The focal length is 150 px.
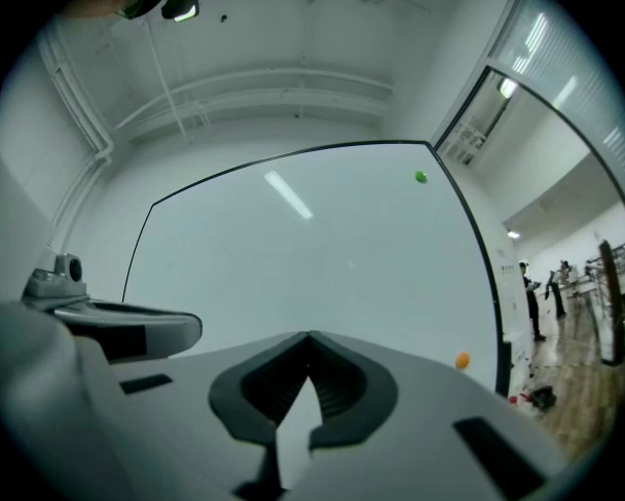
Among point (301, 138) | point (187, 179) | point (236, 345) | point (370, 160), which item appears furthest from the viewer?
point (301, 138)

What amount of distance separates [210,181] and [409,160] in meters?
0.643

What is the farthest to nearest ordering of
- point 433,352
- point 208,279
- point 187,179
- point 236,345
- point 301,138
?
1. point 301,138
2. point 187,179
3. point 208,279
4. point 236,345
5. point 433,352

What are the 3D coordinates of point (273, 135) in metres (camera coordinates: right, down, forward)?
(-0.408, -1.229, 1.409)

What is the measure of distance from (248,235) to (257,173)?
0.701 feet

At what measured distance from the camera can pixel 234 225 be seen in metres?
0.367

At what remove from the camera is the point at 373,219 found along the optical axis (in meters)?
0.303

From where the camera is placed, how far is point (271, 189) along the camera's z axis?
15.28 inches

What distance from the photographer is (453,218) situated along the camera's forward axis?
0.268 m

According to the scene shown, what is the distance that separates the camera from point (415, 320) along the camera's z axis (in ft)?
0.725

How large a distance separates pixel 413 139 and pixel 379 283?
159.0 centimetres

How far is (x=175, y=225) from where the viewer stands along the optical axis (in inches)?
16.99

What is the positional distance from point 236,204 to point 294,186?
168 mm

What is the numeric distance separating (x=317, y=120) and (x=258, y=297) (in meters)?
2.179

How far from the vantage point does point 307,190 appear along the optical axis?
14.26 inches

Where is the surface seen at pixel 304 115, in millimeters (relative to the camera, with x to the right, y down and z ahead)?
(-97, -1741, 1637)

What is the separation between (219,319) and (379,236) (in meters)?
0.371

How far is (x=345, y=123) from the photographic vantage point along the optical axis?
1.657 m

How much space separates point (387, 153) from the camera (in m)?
0.367

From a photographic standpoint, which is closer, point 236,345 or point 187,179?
point 236,345

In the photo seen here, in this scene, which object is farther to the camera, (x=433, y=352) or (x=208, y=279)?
(x=208, y=279)

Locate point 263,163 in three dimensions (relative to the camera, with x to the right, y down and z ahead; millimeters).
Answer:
(-154, -277, 442)
